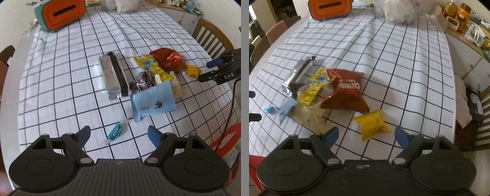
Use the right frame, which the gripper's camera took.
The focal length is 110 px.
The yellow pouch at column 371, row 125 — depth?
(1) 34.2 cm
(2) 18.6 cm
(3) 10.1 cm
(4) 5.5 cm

(2)

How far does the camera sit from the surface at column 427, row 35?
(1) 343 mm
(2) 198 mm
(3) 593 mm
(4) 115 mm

(1)

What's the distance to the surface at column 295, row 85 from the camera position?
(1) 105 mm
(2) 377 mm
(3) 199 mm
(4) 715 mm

(3)

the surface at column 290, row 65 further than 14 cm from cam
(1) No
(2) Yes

(2)

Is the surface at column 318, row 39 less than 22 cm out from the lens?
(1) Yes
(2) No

(2)

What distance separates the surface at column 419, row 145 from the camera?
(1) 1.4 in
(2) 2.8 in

(2)

